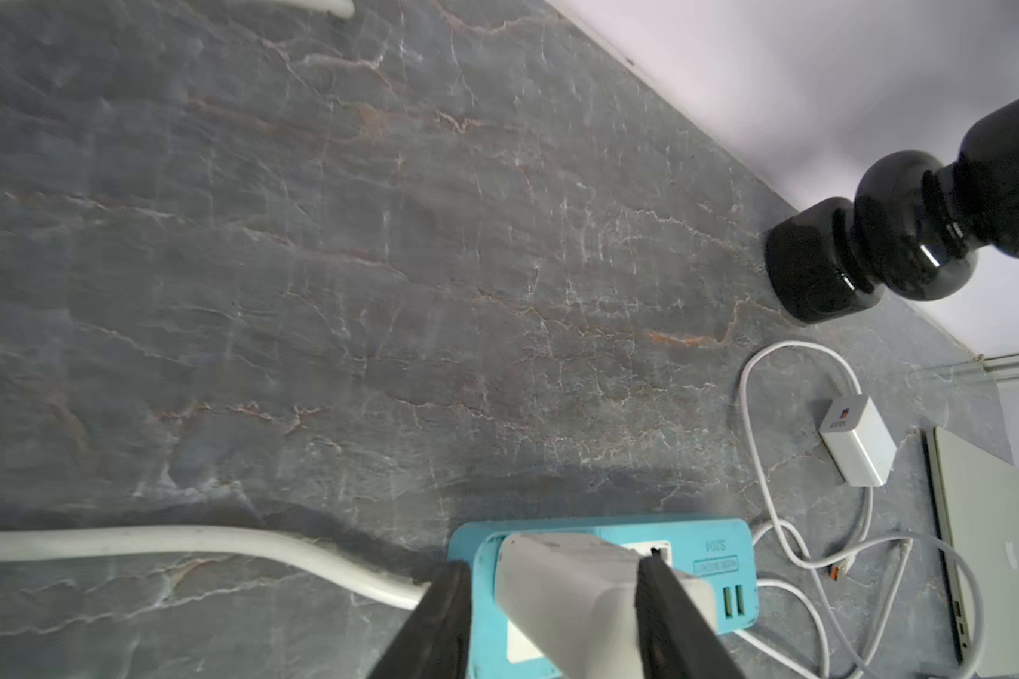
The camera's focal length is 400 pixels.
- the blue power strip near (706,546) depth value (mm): 197
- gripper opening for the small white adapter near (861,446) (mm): 51
